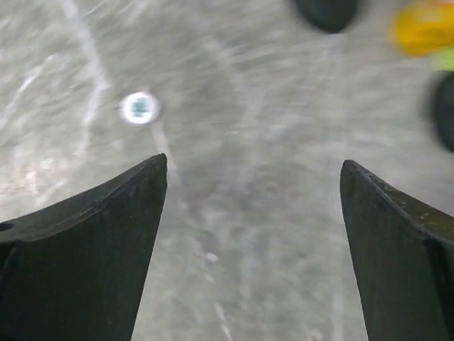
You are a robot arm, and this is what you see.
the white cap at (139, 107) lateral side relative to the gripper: Left
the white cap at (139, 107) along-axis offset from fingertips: 0.14 m
